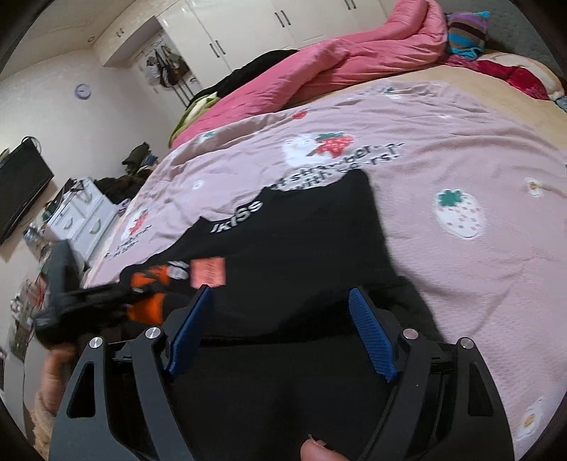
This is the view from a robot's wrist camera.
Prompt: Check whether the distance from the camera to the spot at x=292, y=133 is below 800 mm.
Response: Yes.

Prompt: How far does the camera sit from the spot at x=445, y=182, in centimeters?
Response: 21.0 cm.

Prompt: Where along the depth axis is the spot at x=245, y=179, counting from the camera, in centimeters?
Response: 42.7 cm.

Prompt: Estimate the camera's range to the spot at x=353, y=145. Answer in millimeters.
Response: 347 mm.

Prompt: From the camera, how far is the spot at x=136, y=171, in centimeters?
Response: 181.2 cm.

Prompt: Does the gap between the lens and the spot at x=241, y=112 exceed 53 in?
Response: No.

